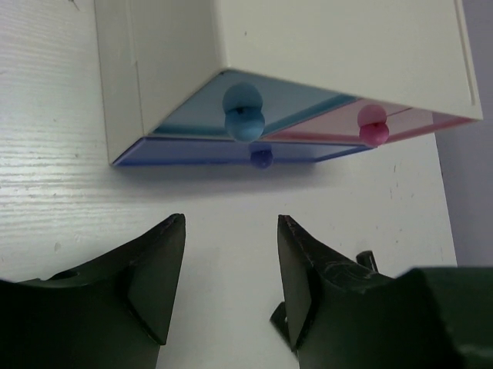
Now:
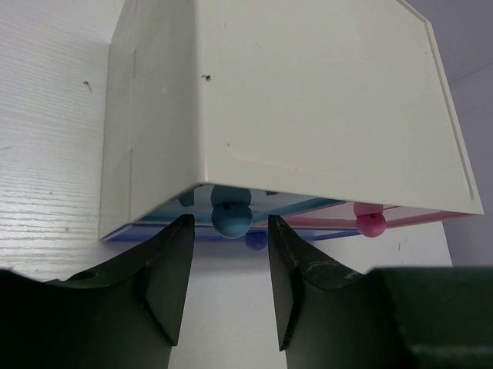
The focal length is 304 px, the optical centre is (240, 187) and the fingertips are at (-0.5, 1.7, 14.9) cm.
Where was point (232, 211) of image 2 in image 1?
[246, 115]
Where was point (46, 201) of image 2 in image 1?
[52, 128]
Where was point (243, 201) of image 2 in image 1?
[255, 104]
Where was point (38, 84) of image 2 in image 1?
[19, 1]
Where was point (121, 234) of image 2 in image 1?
[132, 154]
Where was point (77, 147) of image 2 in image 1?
[73, 72]
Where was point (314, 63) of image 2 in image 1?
out of view
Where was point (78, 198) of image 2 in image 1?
[83, 124]
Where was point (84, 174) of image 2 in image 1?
[85, 100]
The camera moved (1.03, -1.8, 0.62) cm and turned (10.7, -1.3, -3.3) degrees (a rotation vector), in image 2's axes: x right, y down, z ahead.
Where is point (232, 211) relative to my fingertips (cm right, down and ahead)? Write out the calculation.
Match in image 1: (246, 115)
Lens distortion: small
With the camera's turn undone = (246, 115) rotated by (-10.7, 1.3, 3.3) degrees = (255, 174)
Parallax in y = 174 − 211 = -37 px
Pixels from centre = 174 − 187 = -13 px
Depth = (focal length × move down − pixels from centre × move ahead) / parallax = (304 × (-1.8) − (-13) × 0.62) / (-37) = (-547.2 − (-8.06)) / (-37) = -539.14 / (-37) = 14.6 cm
Right of the camera = (x − centre x) × depth / focal length = (232 − 240) × 14.6 / 304 = -0.4 cm
Down from the camera = (y − centre y) × depth / focal length = (211 − 187) × 14.6 / 304 = 1.2 cm
From the fingertips = (right, down, depth) − fingertips = (-0.4, 1.2, 14.6) − (-0.5, 1.7, 14.9) = (0.1, -0.5, -0.3) cm
Would closing now pinch that exact spot? yes
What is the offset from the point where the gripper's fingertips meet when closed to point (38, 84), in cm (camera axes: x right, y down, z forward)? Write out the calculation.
Match in image 1: (19, 1)
Lens distortion: small
With the camera's turn undone = (19, 1) rotated by (-10.7, 1.3, 3.3) degrees = (57, 63)
Parallax in y = 63 − 84 = -21 px
Pixels from centre = 63 − 187 = -124 px
Depth = (focal length × move down − pixels from centre × move ahead) / parallax = (304 × (-1.8) − (-124) × 0.62) / (-21) = (-547.2 − (-76.88)) / (-21) = -470.32 / (-21) = 22.4 cm
Right of the camera ≈ -15.2 cm
Down from the camera ≈ -7.7 cm
From the fingertips = (right, down, depth) − fingertips = (-15.2, -7.7, 22.4) − (-0.5, 1.7, 14.9) = (-14.7, -9.4, 7.5) cm
Would closing now pinch that exact spot? no
